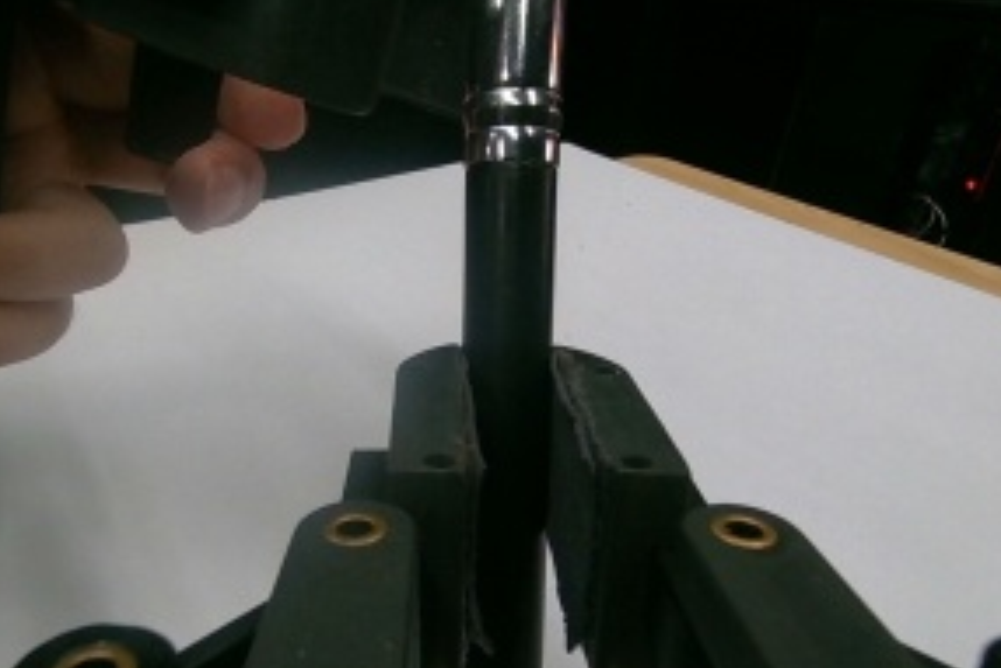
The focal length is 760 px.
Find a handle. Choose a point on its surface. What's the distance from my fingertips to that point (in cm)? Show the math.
Where the fingertips would meet: at (499, 428), depth ≈ 11.2 cm
Handle: at (505, 281), depth ≈ 8.4 cm
Forward = object depth - fingertip depth = 8.4 - 11.2 = -2.8 cm
Right of the fingertips ≈ -0.1 cm
Down from the fingertips ≈ -1.8 cm
Total distance = √(forward² + right² + down²) = √((-2.8)² + (-0.1)² + (-1.8)²) = 3.3 cm
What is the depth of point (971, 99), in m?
1.642
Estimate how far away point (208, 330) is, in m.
0.337
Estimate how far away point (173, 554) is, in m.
0.223
